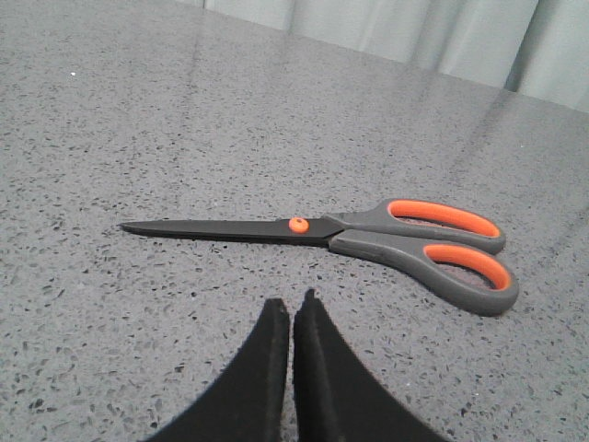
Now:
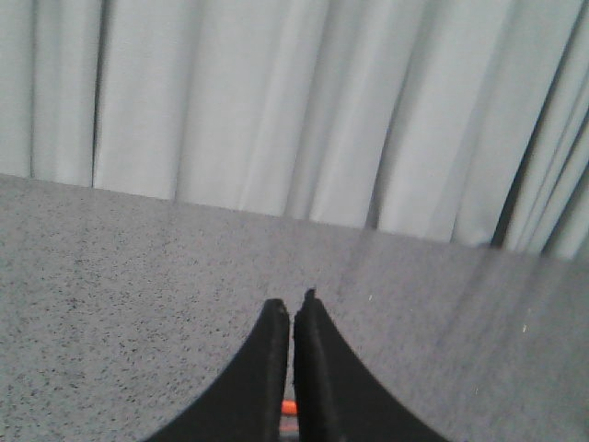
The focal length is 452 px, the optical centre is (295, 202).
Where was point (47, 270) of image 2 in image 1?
[166, 60]
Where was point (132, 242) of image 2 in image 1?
[250, 55]
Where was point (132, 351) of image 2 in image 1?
[263, 137]
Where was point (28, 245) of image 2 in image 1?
[146, 39]
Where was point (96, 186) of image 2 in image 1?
[208, 7]
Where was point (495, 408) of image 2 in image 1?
out of view
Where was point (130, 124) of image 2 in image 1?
out of view
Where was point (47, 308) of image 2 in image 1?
[170, 89]
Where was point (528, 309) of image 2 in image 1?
out of view
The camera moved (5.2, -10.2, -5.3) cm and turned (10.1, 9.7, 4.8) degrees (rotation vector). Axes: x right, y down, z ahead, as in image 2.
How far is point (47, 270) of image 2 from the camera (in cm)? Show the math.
In image 1: (166, 60)
Lens distortion: small
With the camera's turn undone = (166, 60) rotated by (-10.1, -9.7, -4.8) degrees = (76, 152)
Disparity in y = 152 - 270 = -118 px
Pixels from centre = 152 - 202 = -50 px
Depth = (focal length × move down - pixels from centre × move ahead) / disparity = (452 × (-10.2) - (-50) × (-5.3)) / (-118) = (-4610.4 - 265) / (-118) = -4875.4 / (-118) = 41.3 cm
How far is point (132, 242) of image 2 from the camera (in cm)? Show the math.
In image 1: (250, 55)
Lens distortion: small
With the camera's turn undone = (250, 55) rotated by (-10.1, -9.7, -4.8) degrees = (165, 143)
Disparity in y = 143 - 242 = -99 px
Pixels from centre = 143 - 202 = -59 px
Depth = (focal length × move down - pixels from centre × move ahead) / disparity = (452 × (-10.2) - (-59) × (-5.3)) / (-99) = (-4610.4 - 312.7) / (-99) = -4923.1 / (-99) = 49.7 cm
